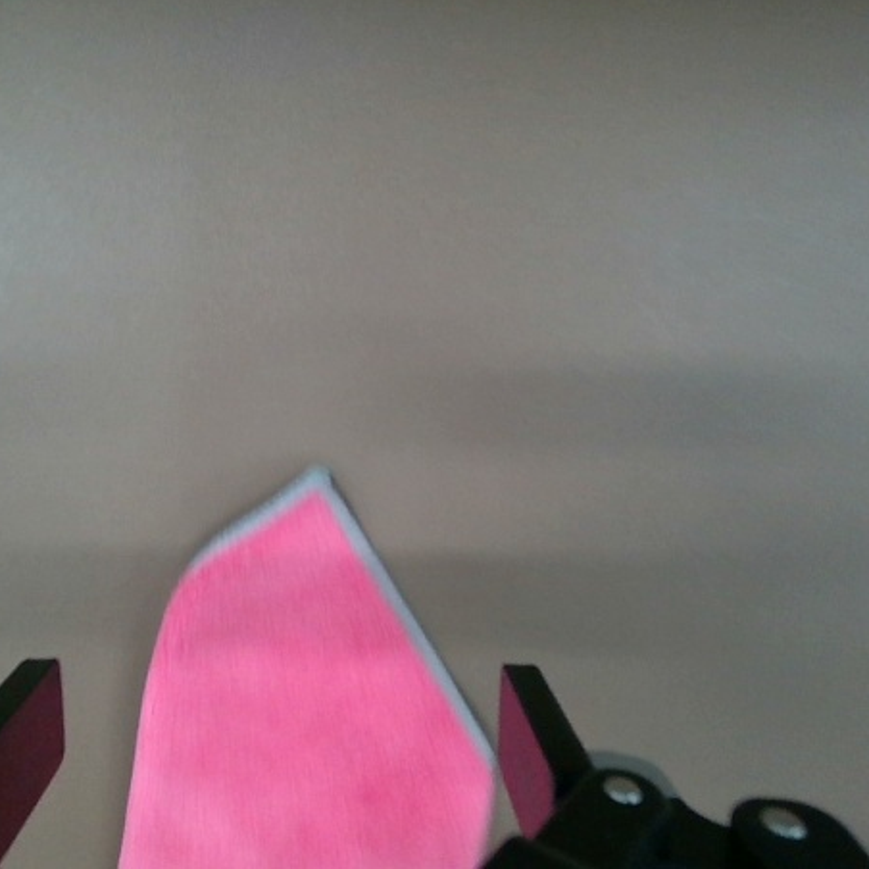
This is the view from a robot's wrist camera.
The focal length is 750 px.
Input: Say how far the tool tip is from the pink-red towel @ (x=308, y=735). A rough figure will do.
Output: Around 13 cm to the pink-red towel @ (x=308, y=735).
